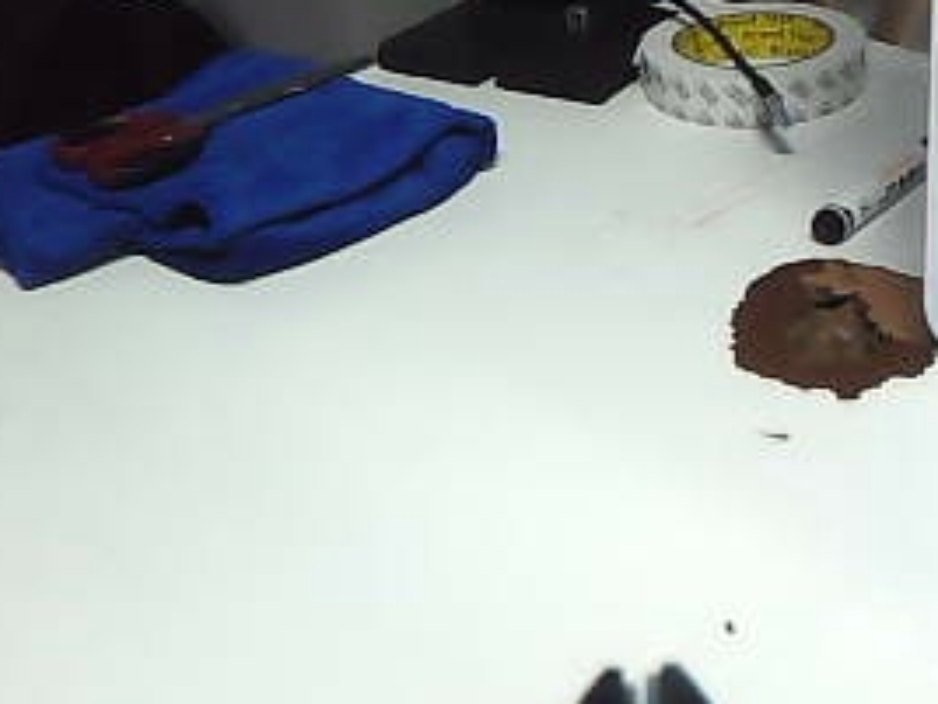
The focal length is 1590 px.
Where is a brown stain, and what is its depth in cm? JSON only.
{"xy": [838, 327], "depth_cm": 60.9}
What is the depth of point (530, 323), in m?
0.628
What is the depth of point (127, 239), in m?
0.706
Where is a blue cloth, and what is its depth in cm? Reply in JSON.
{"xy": [323, 169], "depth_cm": 70.2}
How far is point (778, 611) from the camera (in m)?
0.467
